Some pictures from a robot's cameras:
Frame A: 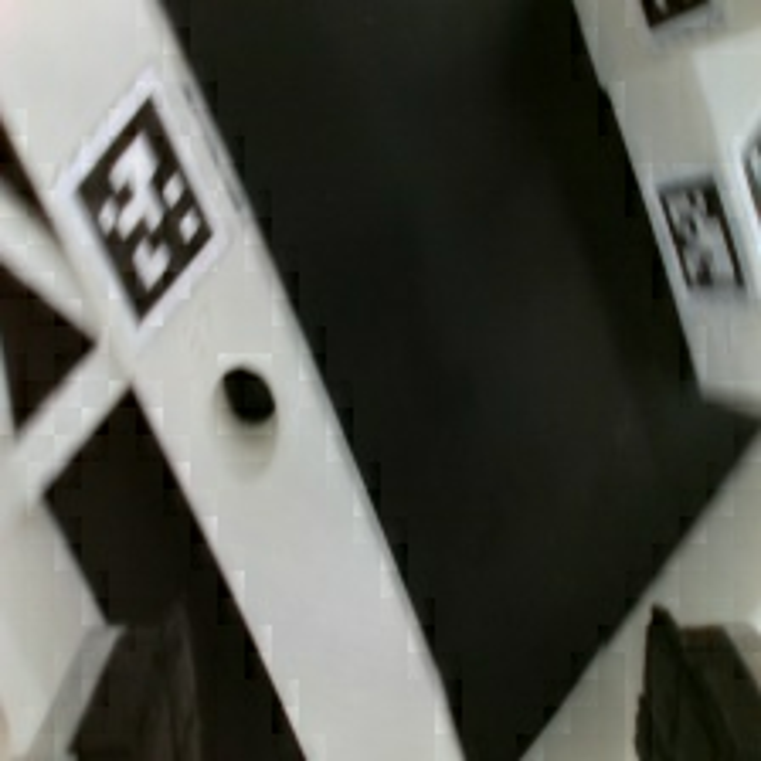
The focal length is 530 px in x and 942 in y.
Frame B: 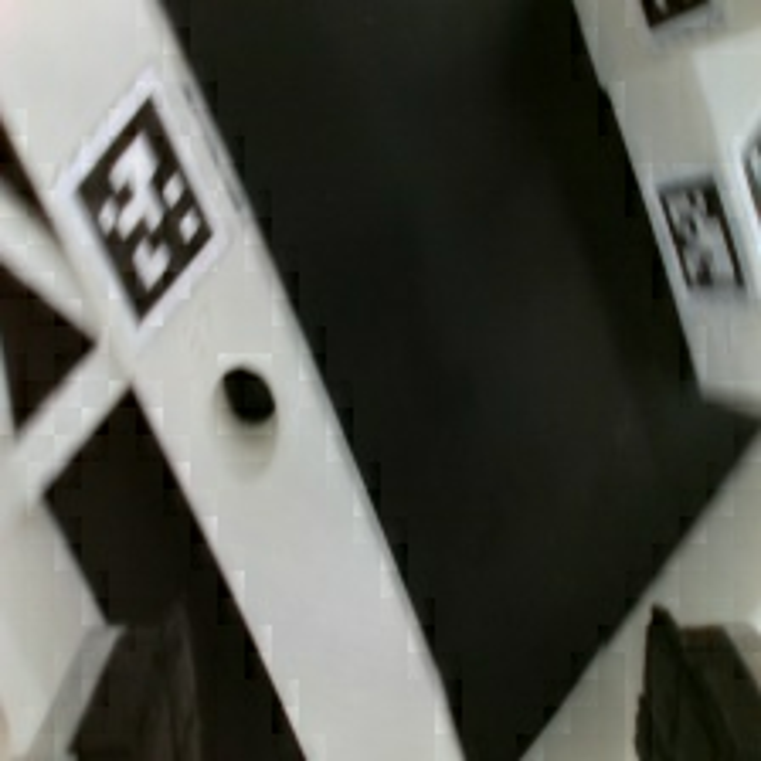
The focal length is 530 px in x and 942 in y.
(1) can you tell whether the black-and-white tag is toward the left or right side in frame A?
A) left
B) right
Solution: B)
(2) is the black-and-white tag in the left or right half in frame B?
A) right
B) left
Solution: A)
